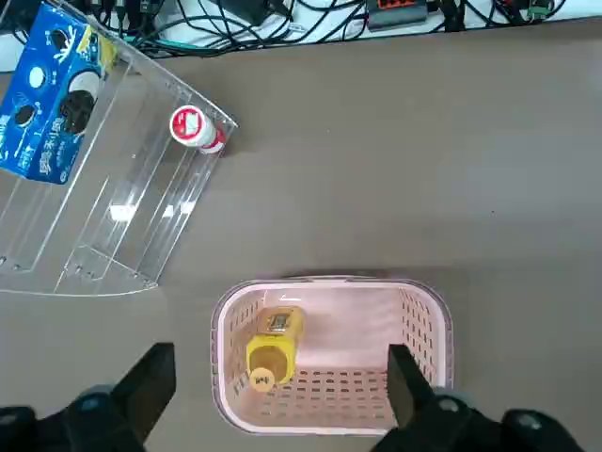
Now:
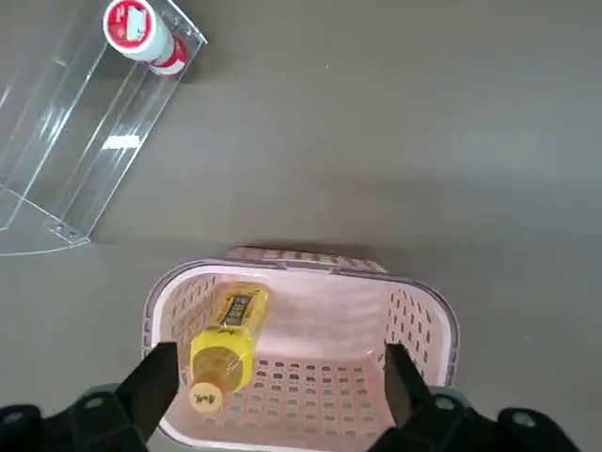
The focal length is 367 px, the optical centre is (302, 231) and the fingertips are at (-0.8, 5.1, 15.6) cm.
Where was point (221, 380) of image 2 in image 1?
[272, 368]
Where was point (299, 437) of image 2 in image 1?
[338, 421]
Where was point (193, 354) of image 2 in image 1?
[249, 353]
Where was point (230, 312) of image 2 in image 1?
[274, 324]
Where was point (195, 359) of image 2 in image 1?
[250, 356]
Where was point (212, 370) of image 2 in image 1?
[264, 361]
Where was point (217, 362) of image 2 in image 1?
[268, 356]
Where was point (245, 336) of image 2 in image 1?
[287, 339]
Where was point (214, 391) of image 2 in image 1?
[268, 373]
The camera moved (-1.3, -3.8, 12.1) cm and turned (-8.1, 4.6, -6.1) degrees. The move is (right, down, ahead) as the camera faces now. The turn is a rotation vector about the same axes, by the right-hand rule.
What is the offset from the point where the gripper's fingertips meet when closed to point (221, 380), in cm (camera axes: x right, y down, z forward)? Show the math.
In image 1: (272, 368)
Lens distortion: small
With the camera's turn undone = (272, 368) rotated by (8.1, -4.6, 6.1) degrees = (233, 307)
Shift in y = 307 - 380 = -73 px
Pixels from centre = 307 - 231 = 76 px
Depth = (focal length · move down - pixels from centre · move ahead) / shift = (367 · (-3.8) - 76 · 12.1) / (-73) = (-1394.6 - 919.6) / (-73) = -2314.2 / (-73) = 31.7 cm
Right of the camera ≈ -7.0 cm
Down from the camera ≈ 13.0 cm
Offset = (right, down, depth) - fingertips = (-7.0, 13.0, 31.7) - (-0.8, 5.1, 15.6) = (-6.2, 7.9, 16.1) cm
Between the fingers? no
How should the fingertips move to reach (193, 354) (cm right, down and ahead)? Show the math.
In image 1: (249, 353)
Lens distortion: small
With the camera's turn undone = (249, 353) rotated by (8.1, -4.6, 6.1) degrees = (211, 291)
Shift in y = 291 - 354 = -63 px
Pixels from centre = 291 - 231 = 60 px
Depth = (focal length · move down - pixels from centre · move ahead) / shift = (367 · (-3.8) - 60 · 12.1) / (-63) = (-1394.6 - 726) / (-63) = -2120.6 / (-63) = 33.7 cm
Right of the camera = (x - centre x) · depth / focal length = (193 - 302) · 33.7 / 367 = -10.0 cm
Down from the camera = (y - centre y) · depth / focal length = (354 - 231) · 33.7 / 367 = 11.3 cm
Offset = (right, down, depth) - fingertips = (-10.0, 11.3, 33.7) - (-0.8, 5.1, 15.6) = (-9.2, 6.2, 18.1) cm
Between the fingers? no
